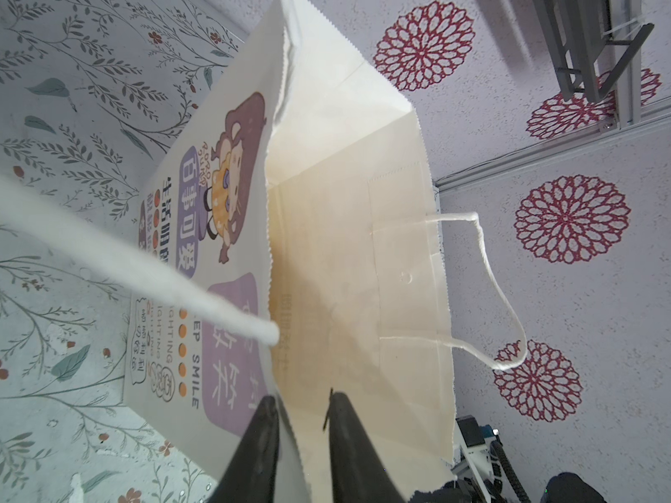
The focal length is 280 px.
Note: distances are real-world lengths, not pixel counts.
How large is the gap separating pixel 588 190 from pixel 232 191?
2.942ft

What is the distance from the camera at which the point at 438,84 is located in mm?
600

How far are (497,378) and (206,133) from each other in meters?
0.892

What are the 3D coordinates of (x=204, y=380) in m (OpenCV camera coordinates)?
(-0.069, 0.063, 0.143)

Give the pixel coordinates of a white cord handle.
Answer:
(112, 248)

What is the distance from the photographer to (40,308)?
0.238 m

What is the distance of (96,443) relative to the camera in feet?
0.808

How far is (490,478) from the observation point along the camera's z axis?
0.386 meters

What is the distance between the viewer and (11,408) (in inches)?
8.47

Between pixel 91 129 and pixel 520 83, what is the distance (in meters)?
0.742

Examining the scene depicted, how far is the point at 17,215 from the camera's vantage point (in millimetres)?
235

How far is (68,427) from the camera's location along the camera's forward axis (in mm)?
238

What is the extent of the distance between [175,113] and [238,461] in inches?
15.73

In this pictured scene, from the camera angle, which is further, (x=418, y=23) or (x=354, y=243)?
(x=418, y=23)

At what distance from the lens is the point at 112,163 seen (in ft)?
0.980

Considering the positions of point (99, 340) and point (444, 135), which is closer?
point (99, 340)

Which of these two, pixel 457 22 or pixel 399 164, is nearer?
pixel 399 164

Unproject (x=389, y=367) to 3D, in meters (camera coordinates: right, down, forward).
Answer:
(0.037, 0.078, 0.207)
